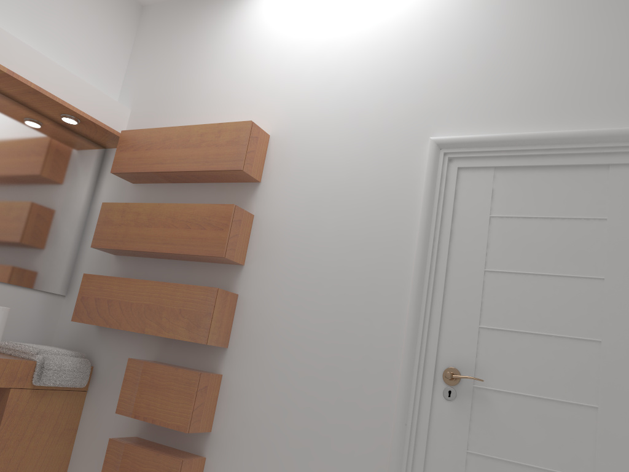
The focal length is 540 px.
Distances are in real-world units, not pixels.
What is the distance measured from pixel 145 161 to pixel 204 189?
0.34 meters

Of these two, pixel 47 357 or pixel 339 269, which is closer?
pixel 339 269

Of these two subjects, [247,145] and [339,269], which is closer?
[339,269]

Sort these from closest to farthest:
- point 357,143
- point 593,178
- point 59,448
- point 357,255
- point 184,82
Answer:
point 593,178 < point 357,255 < point 357,143 < point 59,448 < point 184,82

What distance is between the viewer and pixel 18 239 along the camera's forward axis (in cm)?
278

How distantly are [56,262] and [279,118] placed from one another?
146 centimetres

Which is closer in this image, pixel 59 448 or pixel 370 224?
pixel 370 224

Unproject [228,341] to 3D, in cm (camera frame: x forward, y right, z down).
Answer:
(245, -38, 47)

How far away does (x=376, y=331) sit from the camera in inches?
84.4

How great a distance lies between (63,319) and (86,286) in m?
0.40

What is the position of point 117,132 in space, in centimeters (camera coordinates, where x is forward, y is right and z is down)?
(297, -108, -56)

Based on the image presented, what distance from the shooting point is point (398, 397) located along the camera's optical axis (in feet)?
6.50

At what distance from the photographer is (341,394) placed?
214 cm

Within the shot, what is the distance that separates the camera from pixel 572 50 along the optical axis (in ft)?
6.87

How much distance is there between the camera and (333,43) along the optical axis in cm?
265

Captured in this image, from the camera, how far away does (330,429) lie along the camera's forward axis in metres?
2.12

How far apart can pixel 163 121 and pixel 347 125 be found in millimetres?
1160

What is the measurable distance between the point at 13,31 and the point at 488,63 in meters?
2.29

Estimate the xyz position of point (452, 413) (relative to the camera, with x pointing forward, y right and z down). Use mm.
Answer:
(1926, 488, 629)

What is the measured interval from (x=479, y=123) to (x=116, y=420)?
214 centimetres

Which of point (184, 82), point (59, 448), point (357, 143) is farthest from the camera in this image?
point (184, 82)

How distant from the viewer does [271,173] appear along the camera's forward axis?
260 centimetres

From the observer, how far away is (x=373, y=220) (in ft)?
7.50
